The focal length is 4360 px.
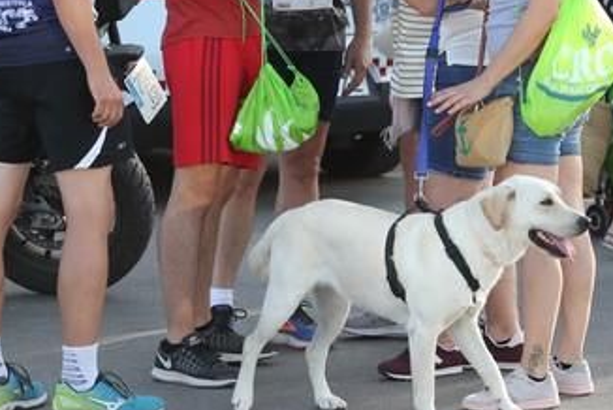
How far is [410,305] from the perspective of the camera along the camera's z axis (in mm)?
12333

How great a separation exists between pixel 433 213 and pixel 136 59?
129 cm

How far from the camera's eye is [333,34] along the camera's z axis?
1461cm

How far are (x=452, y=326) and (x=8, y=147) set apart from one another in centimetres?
140

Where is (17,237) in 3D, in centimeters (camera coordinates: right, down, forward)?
(-108, 12, 1628)

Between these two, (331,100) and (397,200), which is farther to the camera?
(397,200)

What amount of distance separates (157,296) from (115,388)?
4110mm

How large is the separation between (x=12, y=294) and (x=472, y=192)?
384 centimetres

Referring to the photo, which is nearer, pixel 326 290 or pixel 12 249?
pixel 326 290

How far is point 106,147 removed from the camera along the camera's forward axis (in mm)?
12559

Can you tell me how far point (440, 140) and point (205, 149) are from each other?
0.73 meters

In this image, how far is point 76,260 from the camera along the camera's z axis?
41.3 ft

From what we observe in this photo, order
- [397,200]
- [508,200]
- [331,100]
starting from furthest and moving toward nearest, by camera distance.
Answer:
[397,200], [331,100], [508,200]

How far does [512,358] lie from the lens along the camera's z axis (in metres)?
14.1

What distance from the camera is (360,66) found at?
15.2m

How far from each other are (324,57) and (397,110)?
0.34 m

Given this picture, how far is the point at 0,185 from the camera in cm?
1278

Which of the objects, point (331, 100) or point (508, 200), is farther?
point (331, 100)

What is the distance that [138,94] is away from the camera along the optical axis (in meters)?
13.3

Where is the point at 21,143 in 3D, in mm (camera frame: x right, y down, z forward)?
(-835, -179, 12783)

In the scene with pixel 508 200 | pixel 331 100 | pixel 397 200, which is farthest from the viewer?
pixel 397 200

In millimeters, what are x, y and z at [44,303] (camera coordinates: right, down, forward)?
(-994, 374, 16543)

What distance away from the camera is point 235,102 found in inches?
532
